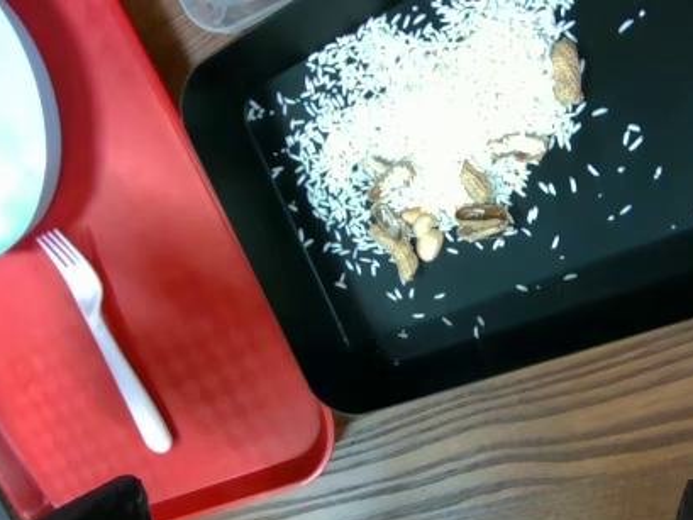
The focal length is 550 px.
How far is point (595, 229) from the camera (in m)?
0.26
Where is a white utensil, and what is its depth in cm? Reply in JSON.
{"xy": [75, 270], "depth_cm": 34.6}
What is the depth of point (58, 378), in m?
0.39
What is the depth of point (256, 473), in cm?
36.1
